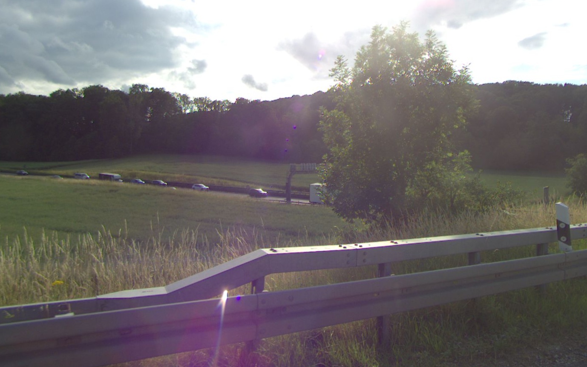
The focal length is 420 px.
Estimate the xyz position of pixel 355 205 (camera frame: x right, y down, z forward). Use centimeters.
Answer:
(215, 73, 1477)

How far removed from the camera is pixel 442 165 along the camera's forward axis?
48.5 ft

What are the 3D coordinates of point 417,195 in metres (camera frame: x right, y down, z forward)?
(4.26, 0.40, 14.67)

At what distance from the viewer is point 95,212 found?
1723 inches

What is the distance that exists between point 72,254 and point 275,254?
36.6 ft

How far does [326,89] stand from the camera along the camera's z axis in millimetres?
13708

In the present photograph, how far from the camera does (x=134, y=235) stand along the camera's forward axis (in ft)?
99.7

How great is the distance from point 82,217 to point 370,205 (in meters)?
34.6

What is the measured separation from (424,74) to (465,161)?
134 inches

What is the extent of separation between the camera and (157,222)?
37395 mm

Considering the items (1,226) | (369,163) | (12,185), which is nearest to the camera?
(369,163)

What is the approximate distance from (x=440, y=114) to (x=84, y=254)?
63.4 feet

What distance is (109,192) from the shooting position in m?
67.4

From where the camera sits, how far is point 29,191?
219 feet

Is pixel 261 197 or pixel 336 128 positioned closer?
pixel 336 128

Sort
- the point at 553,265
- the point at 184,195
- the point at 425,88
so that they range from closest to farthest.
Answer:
the point at 553,265 < the point at 425,88 < the point at 184,195

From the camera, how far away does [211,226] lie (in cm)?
3640

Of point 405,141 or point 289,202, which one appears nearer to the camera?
point 405,141

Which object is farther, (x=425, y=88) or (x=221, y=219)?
(x=221, y=219)

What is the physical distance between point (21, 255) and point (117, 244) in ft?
18.9

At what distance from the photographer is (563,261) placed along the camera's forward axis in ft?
16.9

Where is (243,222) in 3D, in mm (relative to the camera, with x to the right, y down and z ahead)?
(-4634, 3525, 39263)

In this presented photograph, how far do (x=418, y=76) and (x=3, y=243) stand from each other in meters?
24.7
